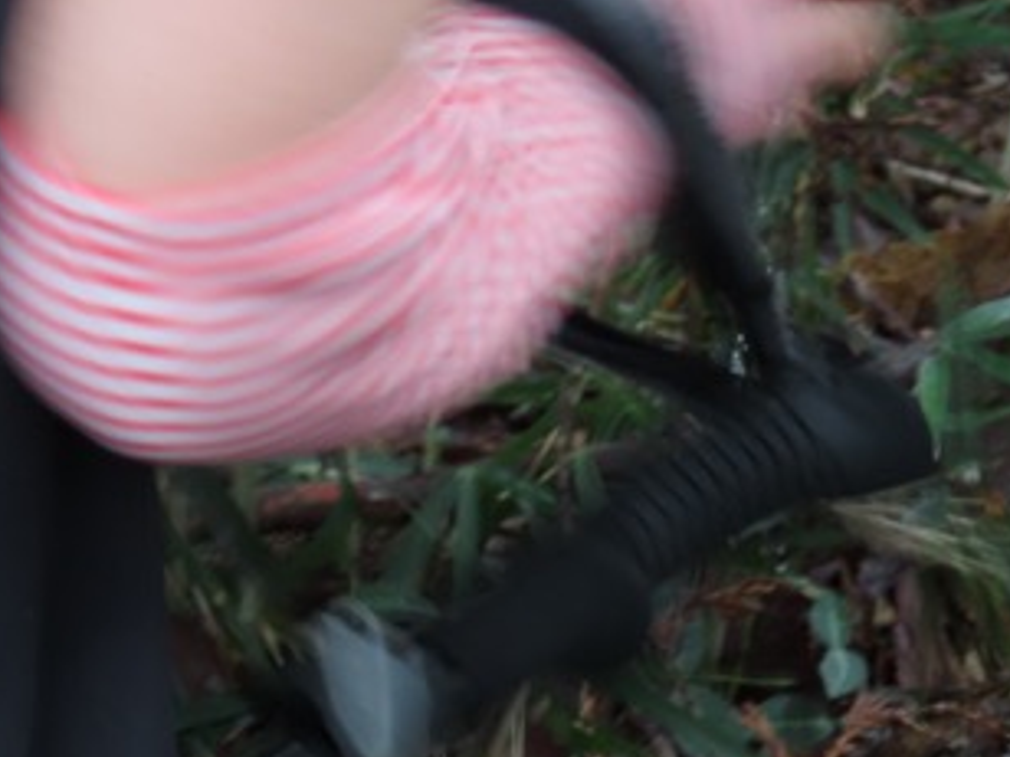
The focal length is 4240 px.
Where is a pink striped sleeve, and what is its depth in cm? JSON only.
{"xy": [329, 260], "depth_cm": 88.3}
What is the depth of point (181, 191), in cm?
87.1
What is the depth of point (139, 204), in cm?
87.4
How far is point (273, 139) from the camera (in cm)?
86.7
